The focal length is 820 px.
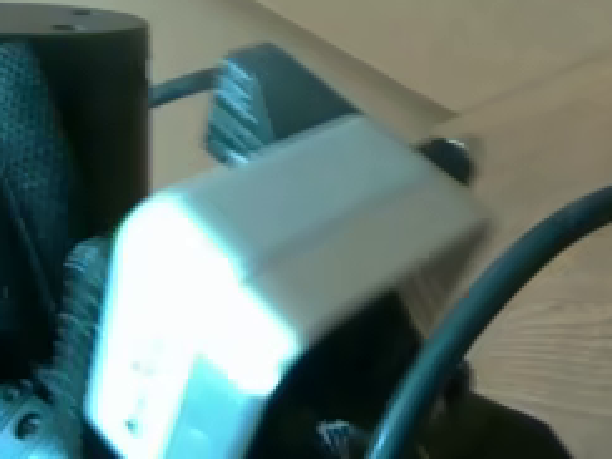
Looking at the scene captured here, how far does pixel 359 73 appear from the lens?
1.031 m

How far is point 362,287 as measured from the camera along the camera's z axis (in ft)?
0.317

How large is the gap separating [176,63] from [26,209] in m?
0.863

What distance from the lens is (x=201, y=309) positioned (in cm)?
9.9

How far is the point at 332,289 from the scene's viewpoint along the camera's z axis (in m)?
0.095

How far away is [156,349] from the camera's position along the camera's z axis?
11.0 centimetres

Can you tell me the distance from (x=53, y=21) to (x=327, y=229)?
0.342ft

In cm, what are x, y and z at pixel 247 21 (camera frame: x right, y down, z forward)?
(-7.1, -25.9, 100.9)

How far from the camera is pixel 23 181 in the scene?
15.9 centimetres

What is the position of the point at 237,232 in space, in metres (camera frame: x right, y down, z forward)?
(-0.008, 0.000, 0.094)

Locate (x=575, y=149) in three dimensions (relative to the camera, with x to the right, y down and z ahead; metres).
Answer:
(0.248, -0.074, 0.724)

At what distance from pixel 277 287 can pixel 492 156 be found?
0.824 m

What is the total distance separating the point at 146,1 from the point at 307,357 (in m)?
0.953

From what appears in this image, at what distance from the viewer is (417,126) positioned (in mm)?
1074

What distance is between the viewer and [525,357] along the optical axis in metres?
0.673

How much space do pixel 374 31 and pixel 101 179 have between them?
0.761 m

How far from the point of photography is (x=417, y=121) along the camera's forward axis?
1.067 metres
